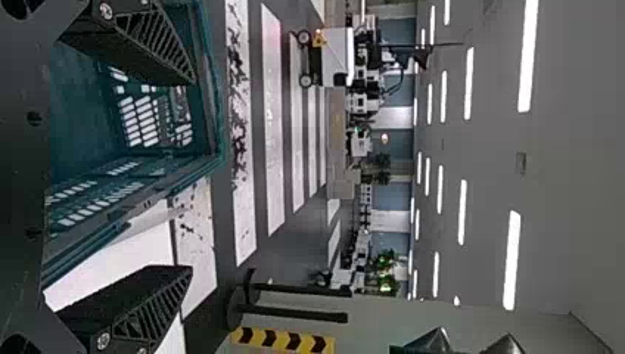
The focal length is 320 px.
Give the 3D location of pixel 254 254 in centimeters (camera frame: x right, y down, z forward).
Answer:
(-52.5, 71.1, 287.7)

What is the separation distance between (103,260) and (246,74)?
2441mm

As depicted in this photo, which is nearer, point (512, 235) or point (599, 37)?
point (599, 37)

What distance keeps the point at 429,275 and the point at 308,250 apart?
5.462m

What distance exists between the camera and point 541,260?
3121mm

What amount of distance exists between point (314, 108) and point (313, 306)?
128.94 inches

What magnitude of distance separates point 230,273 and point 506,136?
3731 mm

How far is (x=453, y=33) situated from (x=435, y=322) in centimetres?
650.7

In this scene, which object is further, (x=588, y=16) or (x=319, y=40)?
(x=319, y=40)

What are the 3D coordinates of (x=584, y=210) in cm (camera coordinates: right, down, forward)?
(215.7, 27.6, 251.2)

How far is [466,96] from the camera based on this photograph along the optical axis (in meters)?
5.921

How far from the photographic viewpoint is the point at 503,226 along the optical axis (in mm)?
4070

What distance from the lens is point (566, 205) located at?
274.1cm

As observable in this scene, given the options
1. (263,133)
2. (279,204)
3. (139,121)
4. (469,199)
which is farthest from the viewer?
(469,199)

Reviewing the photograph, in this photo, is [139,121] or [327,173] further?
[327,173]

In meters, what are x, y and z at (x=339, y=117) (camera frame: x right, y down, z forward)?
(0.624, -1.343, 7.386)

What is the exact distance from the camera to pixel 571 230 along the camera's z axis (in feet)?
8.760

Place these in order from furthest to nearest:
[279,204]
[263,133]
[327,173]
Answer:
[327,173] > [279,204] > [263,133]

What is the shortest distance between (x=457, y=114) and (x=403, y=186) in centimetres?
736.7

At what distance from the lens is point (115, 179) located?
1.170 feet

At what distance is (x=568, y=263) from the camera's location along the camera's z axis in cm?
269.9

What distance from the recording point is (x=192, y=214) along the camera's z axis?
192.4cm

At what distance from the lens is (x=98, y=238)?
236 millimetres
